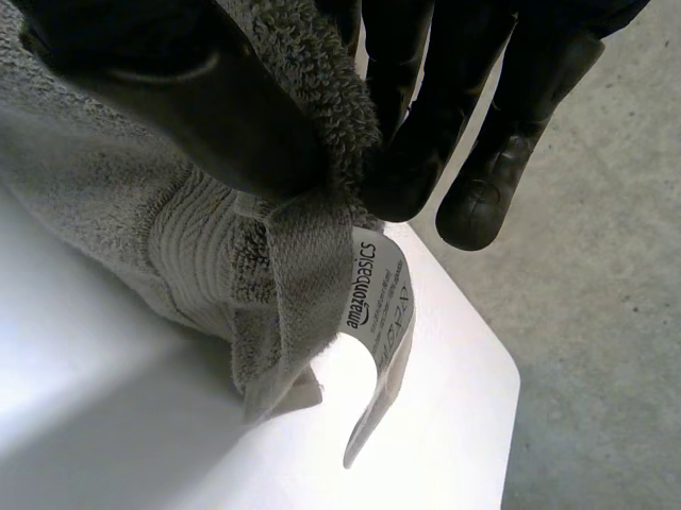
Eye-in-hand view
For the point at (538, 156) versus the point at (50, 453), the deeper object is the point at (538, 156).
Comparing the point at (461, 462) and the point at (516, 428), the more distant object is the point at (516, 428).
Between the point at (623, 164) and the point at (54, 278), the distance is 71.0 centimetres.
The extra depth of the point at (623, 164) over the point at (54, 278) is 33.1 centimetres.
From the viewpoint of this photo, the point at (193, 445) is 28.3 centimetres away.
Measured point to point, the point at (193, 445) and the point at (538, 156) are 62.7 centimetres apart.
